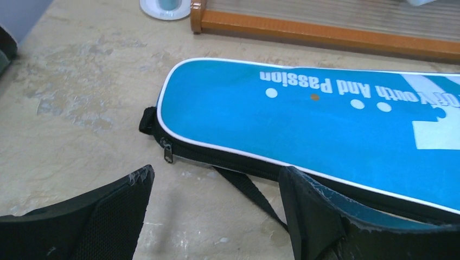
Which way, and how far, should the hand shift sideways to be centered on the bag @ (x=249, y=117)? Tell me briefly.
Answer: Just about 2.1 centimeters right.
you're the gripper. is the strap @ (x=238, y=179) less than 7 centimeters from your fingertips? Return a boolean.
Answer: true
